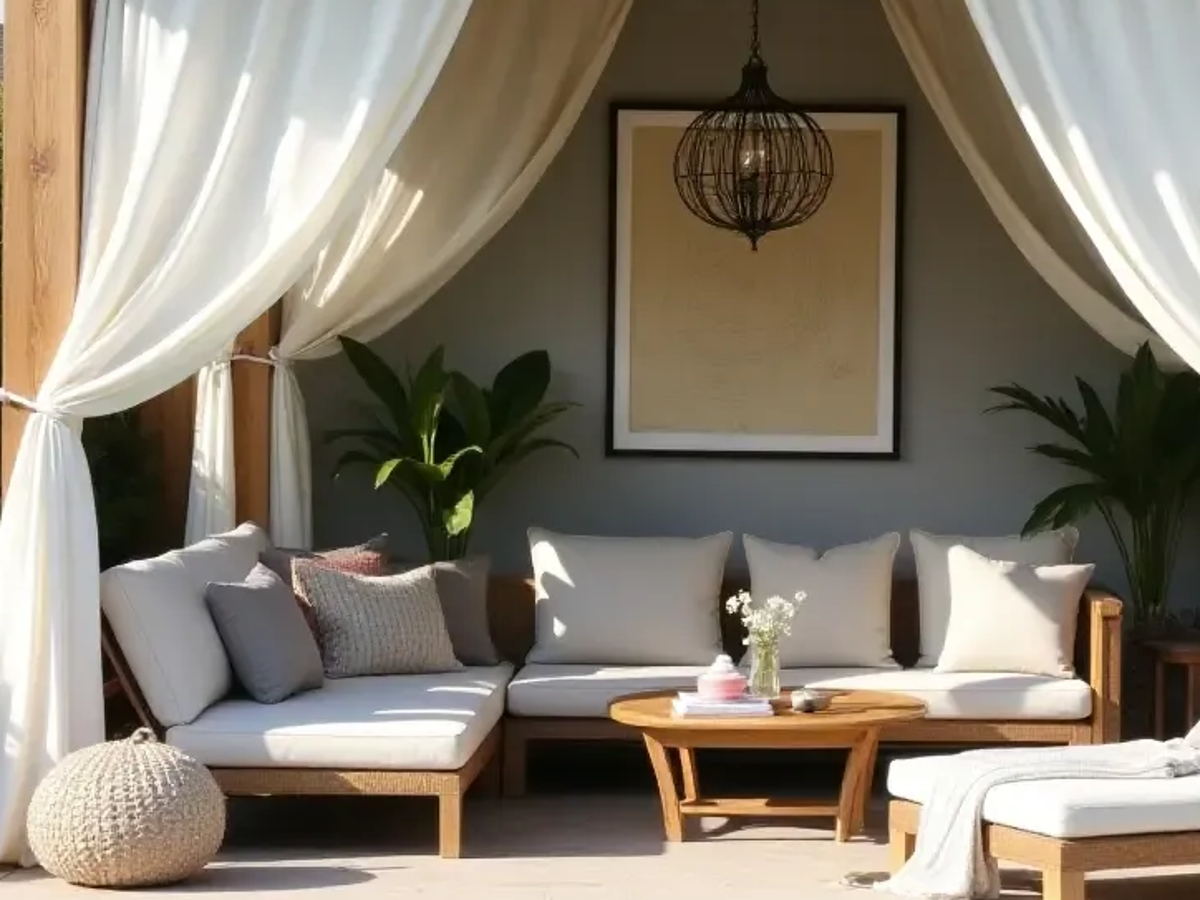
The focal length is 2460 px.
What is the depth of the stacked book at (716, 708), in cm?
785.5
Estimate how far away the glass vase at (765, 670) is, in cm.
815.6
